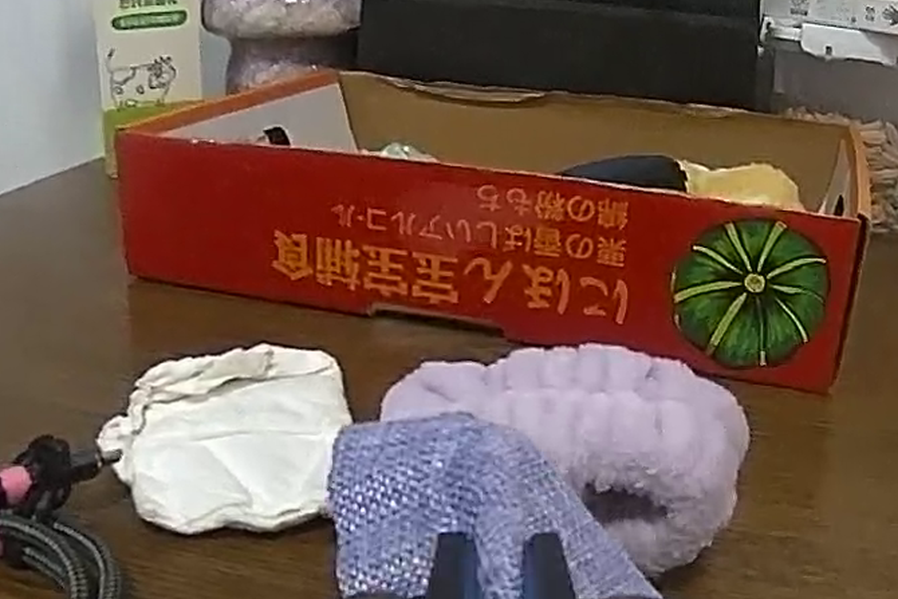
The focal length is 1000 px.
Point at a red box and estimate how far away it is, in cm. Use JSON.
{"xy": [495, 256], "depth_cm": 38.5}
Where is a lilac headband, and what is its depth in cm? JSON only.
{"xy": [602, 426], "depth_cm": 22.8}
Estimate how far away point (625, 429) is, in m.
0.23
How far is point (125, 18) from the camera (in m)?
0.60
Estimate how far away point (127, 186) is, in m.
0.43
